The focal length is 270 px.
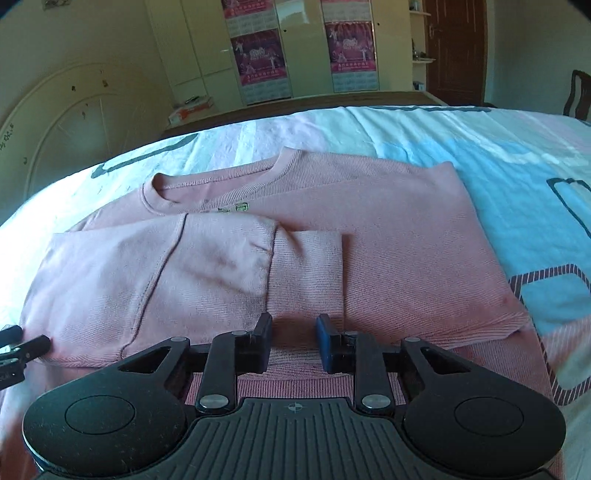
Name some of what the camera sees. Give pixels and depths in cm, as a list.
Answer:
- orange box [190, 107]: 189.0 cm
- sleeve [207, 258]: 21.8 cm

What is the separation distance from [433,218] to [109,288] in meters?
0.298

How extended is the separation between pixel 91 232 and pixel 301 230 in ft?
0.925

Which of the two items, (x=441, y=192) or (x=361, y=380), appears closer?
(x=361, y=380)

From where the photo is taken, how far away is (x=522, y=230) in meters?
0.189

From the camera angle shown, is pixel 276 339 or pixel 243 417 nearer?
pixel 243 417

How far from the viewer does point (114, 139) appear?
1.198 m

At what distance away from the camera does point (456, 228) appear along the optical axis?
0.644 ft

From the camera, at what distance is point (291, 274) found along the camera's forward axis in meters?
0.196

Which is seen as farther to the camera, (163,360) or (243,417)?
(163,360)

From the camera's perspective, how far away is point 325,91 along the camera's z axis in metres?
2.050

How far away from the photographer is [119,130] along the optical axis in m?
1.238

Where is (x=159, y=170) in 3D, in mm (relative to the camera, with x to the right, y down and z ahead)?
(-210, -132, 374)

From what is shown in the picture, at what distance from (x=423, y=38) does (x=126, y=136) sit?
2815 millimetres

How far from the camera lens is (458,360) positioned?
0.069 metres

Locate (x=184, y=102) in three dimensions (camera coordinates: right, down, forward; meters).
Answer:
(-0.977, -1.349, 2.006)

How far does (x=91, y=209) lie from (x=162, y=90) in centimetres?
203.2

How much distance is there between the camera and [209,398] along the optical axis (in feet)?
0.189
